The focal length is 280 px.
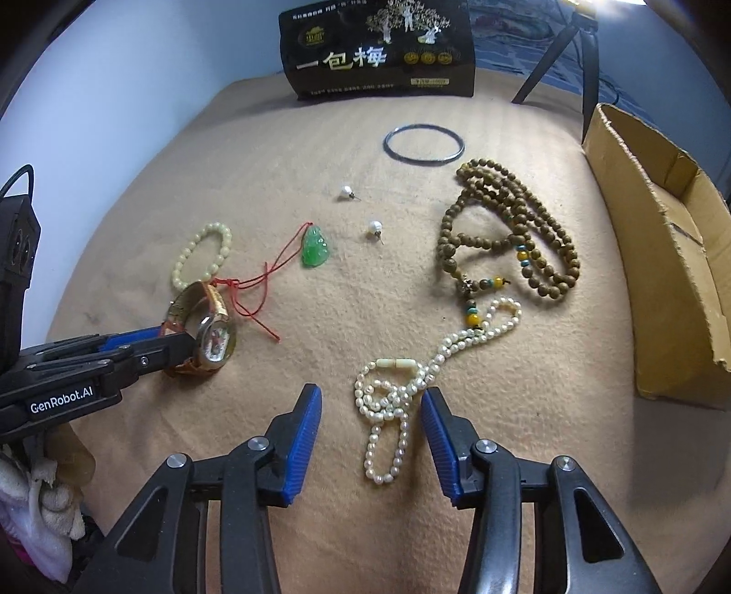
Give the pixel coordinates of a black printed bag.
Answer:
[378,50]

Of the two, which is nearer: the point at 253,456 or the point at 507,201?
the point at 253,456

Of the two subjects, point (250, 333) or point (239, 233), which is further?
point (239, 233)

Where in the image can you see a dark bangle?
(422, 144)

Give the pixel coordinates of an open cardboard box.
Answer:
(662, 255)

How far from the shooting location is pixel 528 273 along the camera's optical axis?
0.433 ft

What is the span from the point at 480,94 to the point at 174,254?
39.8cm

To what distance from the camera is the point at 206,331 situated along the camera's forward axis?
138mm

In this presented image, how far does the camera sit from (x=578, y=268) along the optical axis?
5.03 inches

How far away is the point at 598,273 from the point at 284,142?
30.6 cm

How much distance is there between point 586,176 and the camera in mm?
173

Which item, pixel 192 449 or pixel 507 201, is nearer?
pixel 192 449

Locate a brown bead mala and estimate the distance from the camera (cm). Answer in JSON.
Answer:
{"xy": [507, 228], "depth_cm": 15.9}

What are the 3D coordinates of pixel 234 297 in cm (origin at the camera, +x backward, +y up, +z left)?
(-16.6, 1.3, 8.6)

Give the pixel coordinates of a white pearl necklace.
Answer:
(402, 392)

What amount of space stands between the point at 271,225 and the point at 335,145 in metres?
0.11

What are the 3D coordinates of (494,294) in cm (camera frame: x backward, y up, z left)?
(-14.0, 1.2, -6.8)

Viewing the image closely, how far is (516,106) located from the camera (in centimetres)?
23.9

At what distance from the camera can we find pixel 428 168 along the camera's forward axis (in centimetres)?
19.3

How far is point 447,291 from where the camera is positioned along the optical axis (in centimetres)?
14.6

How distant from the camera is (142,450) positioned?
0.439 ft

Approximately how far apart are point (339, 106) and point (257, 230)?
0.21m
